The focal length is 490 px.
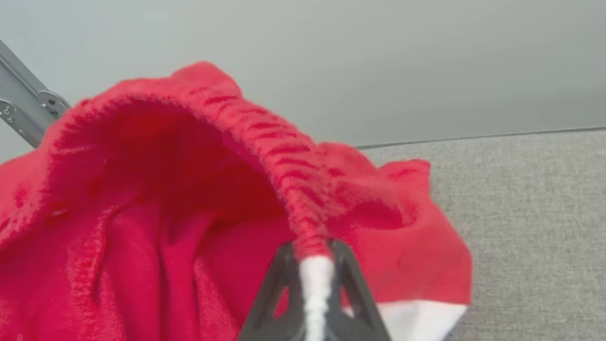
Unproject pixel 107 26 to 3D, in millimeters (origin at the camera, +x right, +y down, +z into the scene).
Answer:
(-209, -154, 543)

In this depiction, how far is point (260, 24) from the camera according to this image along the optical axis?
1.665 ft

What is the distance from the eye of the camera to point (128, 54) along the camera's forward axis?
22.38 inches

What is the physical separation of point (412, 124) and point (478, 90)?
0.080m

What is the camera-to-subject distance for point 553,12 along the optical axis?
44.2 cm

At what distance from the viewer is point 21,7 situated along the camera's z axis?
1.783 ft

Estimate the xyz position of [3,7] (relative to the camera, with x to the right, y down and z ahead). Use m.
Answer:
(-0.326, -0.177, 0.547)

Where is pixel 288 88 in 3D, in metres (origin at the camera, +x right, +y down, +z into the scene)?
(-0.015, -0.090, 0.562)

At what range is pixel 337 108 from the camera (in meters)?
0.570

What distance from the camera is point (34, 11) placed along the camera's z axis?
1.785 ft

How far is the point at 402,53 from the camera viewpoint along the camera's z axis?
50.2 centimetres

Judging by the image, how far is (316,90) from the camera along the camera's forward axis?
0.556 meters

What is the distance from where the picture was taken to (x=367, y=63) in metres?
0.518
